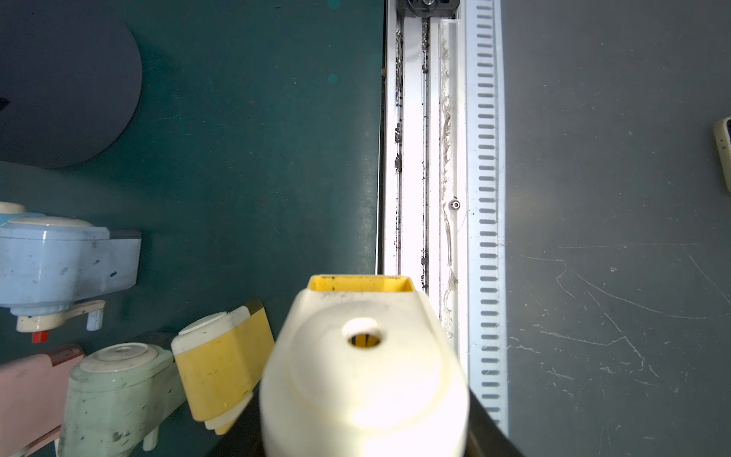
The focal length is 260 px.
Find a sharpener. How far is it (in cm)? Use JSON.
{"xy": [364, 376], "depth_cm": 5.7}
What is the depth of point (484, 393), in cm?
25.8
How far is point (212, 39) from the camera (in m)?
0.294
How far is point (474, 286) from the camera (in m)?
0.267
